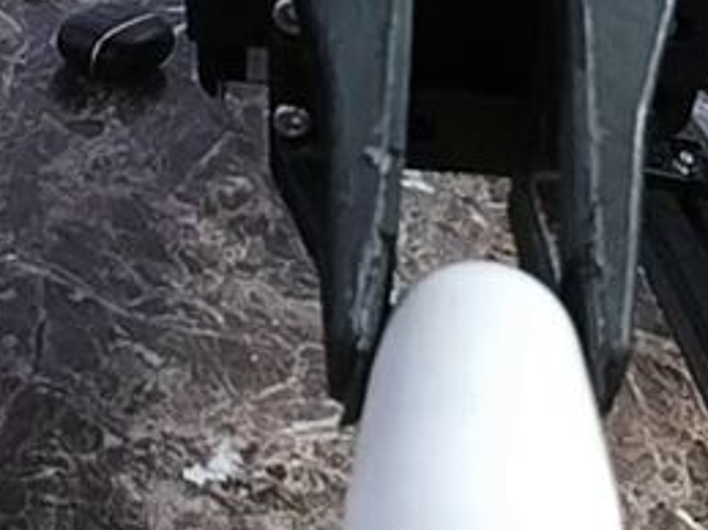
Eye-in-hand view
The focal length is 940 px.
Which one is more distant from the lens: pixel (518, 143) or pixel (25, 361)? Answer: pixel (25, 361)
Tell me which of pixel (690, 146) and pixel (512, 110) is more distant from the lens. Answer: pixel (690, 146)
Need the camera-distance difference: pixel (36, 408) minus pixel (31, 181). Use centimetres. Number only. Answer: -8.1
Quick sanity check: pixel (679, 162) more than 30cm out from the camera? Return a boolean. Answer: True
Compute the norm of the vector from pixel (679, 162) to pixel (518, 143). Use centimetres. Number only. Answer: 32.8
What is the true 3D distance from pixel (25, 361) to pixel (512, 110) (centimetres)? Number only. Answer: 16.9
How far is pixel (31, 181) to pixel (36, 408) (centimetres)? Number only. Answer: 11.1
